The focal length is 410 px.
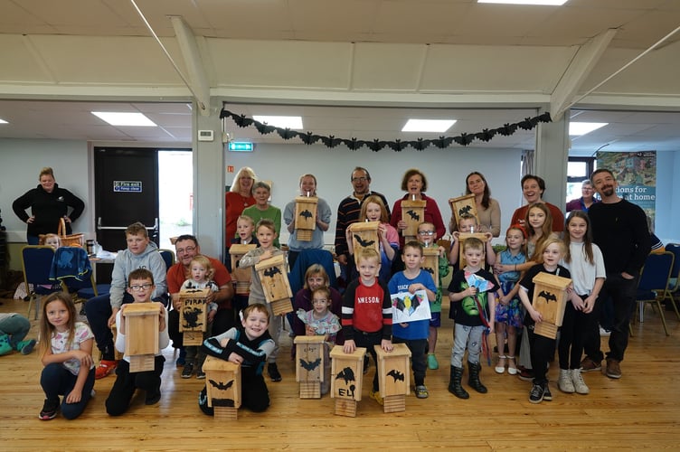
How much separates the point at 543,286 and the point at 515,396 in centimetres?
83

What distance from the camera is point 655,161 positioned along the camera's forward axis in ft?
26.8

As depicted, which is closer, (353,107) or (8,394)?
(8,394)

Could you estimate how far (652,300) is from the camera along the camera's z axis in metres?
4.63

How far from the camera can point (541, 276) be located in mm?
2896

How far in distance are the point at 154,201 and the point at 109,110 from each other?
2.46 metres

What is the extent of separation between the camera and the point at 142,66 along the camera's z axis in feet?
13.7

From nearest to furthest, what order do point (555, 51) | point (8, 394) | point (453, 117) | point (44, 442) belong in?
point (44, 442)
point (8, 394)
point (555, 51)
point (453, 117)

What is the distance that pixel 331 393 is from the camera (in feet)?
8.70

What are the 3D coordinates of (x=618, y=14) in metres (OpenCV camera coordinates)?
(2.30, -1.75, 3.42)

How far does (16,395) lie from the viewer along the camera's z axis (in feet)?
9.57

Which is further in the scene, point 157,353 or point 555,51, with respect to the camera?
point 555,51

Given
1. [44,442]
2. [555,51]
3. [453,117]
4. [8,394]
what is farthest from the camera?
[453,117]

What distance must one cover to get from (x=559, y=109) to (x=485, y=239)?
6.97 ft

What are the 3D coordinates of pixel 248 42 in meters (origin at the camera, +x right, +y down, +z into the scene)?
(-0.89, -1.77, 3.99)

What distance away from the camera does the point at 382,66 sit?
4.20 m

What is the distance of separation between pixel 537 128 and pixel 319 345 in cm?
350

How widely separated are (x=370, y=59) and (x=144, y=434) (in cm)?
366

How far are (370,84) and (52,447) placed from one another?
3.92m

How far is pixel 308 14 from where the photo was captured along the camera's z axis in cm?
348

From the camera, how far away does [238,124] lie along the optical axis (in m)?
4.38

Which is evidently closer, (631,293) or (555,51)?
(631,293)

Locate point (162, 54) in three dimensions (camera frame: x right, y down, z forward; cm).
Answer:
(-175, -169, 407)
